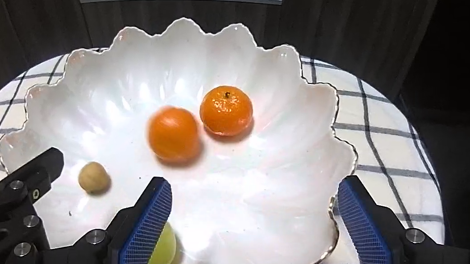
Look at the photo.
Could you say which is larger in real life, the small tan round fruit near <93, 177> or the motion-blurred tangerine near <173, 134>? the motion-blurred tangerine
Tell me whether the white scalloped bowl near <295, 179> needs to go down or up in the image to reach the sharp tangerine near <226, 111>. up
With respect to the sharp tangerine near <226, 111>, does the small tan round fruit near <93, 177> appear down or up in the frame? down
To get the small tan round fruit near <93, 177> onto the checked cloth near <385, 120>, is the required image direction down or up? up
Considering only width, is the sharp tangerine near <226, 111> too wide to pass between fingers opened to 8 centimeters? no
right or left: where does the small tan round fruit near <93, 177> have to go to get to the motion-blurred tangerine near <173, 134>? right
